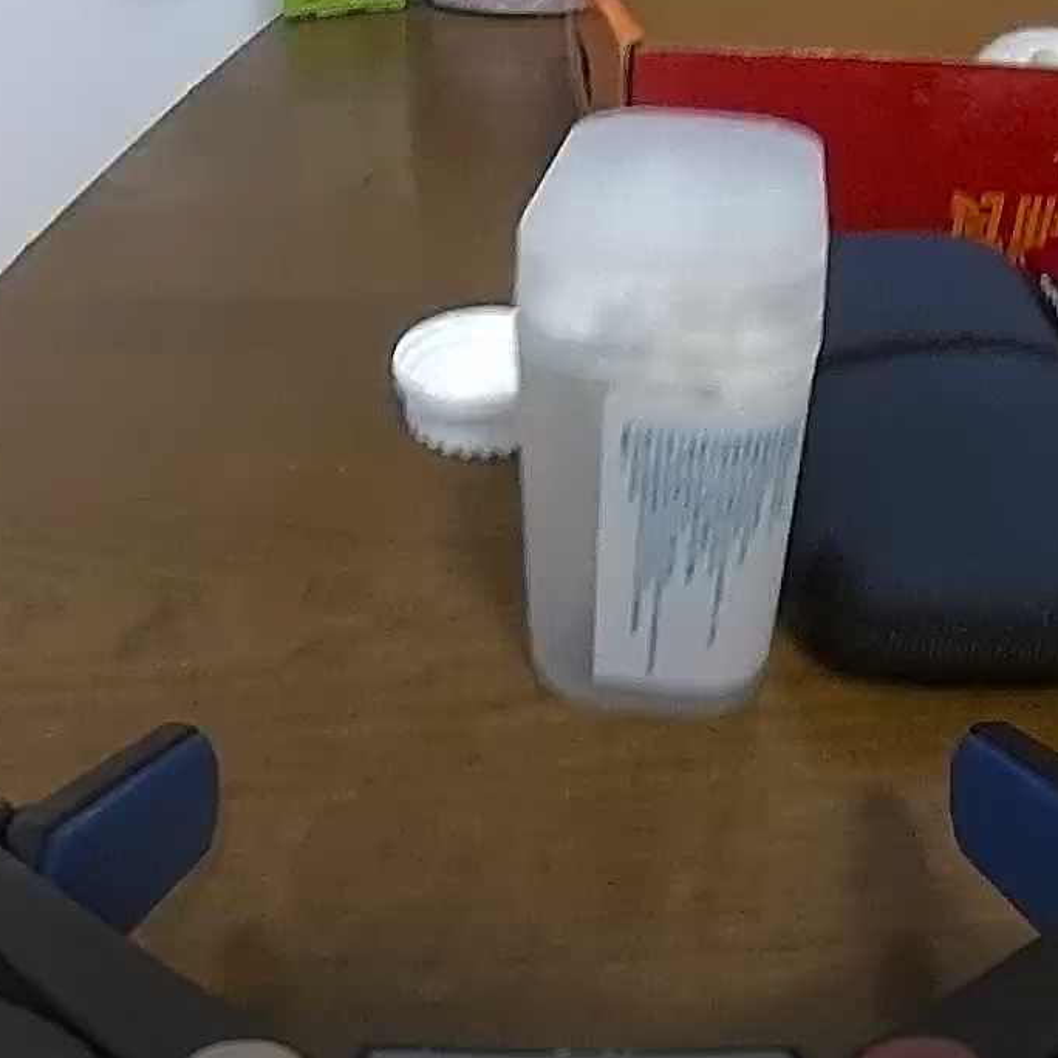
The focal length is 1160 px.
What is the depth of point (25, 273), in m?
0.341
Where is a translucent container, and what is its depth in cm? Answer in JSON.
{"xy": [668, 297], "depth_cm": 14.9}
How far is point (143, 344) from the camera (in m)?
0.300
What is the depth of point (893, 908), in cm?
15.8
